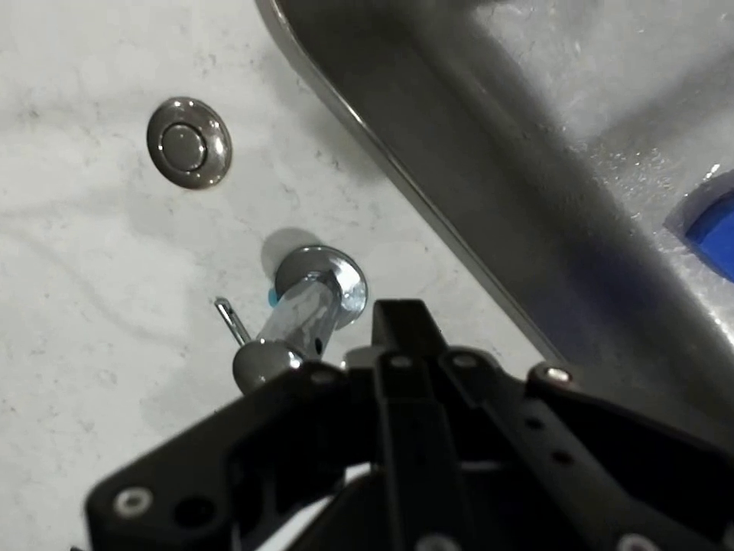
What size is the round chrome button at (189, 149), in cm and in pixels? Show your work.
Real span ≈ 4.6 cm
Endpoints: (189, 98), (189, 188)
Span in pixels = 188 - 98 = 90 px
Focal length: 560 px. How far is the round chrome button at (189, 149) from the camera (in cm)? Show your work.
Depth = focal length × real span / span in pixels = 560 × 4.6 / 90 = 28.6 cm
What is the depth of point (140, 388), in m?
0.377
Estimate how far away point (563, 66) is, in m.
0.436
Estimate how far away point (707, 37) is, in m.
0.408
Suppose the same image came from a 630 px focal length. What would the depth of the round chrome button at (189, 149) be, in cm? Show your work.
Depth = focal length × real span / span in pixels = 630 × 4.6 / 90 = 32.2 cm
